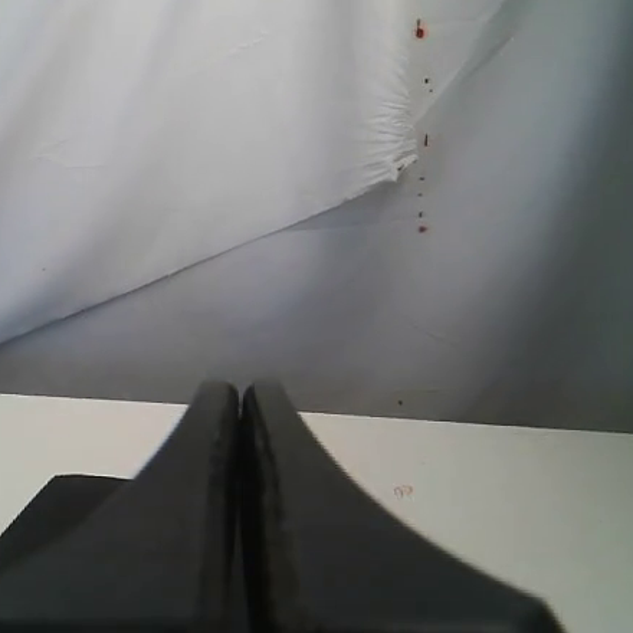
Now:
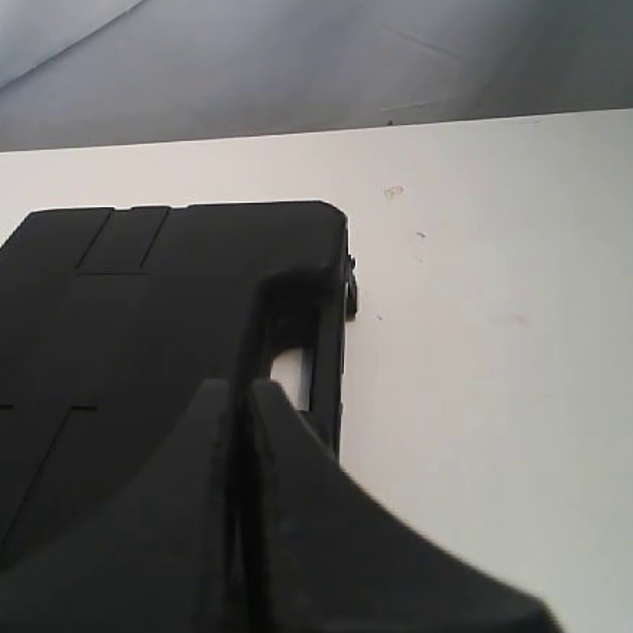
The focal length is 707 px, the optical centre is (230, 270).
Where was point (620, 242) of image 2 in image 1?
[626, 582]
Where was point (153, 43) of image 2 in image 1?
[187, 305]
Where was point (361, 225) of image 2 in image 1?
hidden
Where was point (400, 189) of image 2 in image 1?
[411, 489]
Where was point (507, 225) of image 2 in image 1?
[515, 546]
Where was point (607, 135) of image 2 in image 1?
[611, 460]
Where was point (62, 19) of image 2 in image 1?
[110, 275]
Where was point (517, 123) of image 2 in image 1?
[524, 433]
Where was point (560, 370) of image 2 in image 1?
out of view
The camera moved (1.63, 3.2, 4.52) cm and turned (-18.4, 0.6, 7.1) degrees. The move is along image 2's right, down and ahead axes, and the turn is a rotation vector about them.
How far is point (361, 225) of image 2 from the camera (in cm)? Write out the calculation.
In image 1: hidden, so can't triangulate
Estimated depth ≈ 53.1 cm
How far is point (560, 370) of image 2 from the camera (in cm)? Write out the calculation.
In image 1: out of view, so can't triangulate
Estimated depth ≈ 38.1 cm
